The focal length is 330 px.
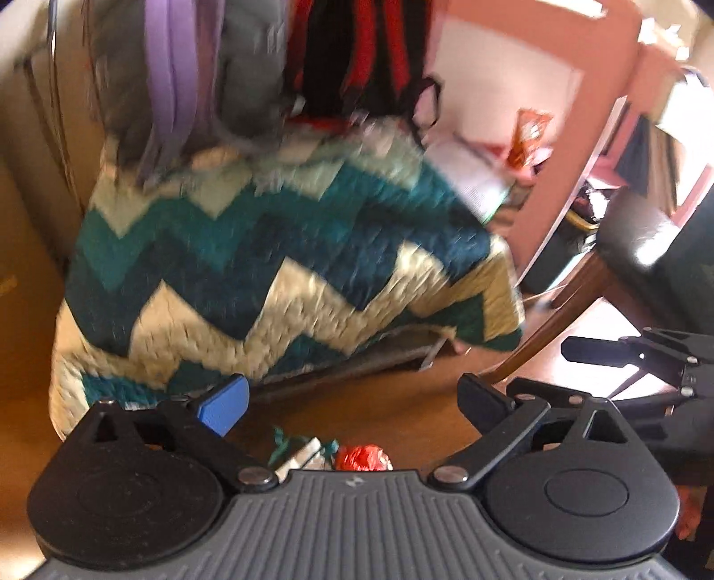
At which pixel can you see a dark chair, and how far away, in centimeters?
(634, 232), 42.8 centimeters

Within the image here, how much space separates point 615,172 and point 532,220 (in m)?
1.231

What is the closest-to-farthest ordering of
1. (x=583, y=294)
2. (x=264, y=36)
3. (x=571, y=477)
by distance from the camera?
(x=571, y=477) → (x=264, y=36) → (x=583, y=294)

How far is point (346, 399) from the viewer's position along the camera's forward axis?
0.670 m

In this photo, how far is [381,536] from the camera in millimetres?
44

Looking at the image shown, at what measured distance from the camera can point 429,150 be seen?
0.754 m

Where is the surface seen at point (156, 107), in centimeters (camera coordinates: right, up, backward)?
(-24.6, 23.6, -31.6)

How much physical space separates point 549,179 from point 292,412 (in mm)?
625

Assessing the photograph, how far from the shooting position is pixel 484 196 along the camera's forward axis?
0.685 metres

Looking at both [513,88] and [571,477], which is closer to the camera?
[571,477]

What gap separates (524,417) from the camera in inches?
3.13

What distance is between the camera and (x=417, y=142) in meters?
0.632

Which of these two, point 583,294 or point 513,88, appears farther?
point 513,88

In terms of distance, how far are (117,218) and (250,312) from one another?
27.9cm

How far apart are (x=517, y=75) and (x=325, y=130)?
0.666 metres

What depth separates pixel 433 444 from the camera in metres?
0.624

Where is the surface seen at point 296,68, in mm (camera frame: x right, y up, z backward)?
(-103, 409, -495)

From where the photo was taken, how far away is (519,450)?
0.227 ft

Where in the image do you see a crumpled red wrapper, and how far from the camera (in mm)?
(363, 458), 550 mm
